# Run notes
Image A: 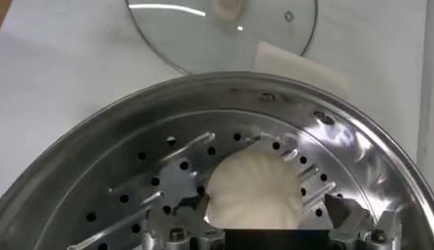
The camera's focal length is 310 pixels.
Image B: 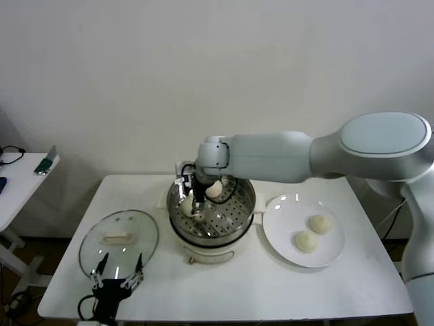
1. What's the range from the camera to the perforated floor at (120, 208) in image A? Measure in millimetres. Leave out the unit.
248
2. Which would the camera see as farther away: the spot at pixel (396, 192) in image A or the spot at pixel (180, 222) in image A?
spot at pixel (396, 192) in image A
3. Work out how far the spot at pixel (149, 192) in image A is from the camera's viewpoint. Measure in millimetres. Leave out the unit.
252
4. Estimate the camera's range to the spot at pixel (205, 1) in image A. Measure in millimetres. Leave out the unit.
440
